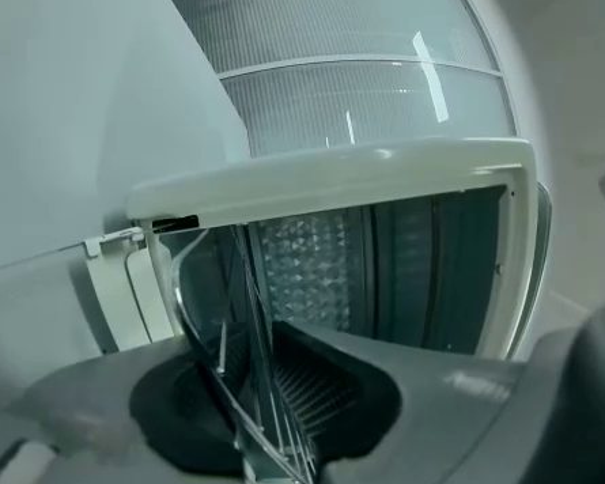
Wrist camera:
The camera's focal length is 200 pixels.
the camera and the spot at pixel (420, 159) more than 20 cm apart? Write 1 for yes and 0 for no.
0

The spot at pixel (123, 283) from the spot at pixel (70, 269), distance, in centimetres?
2.8

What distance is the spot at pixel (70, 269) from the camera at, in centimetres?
5.7

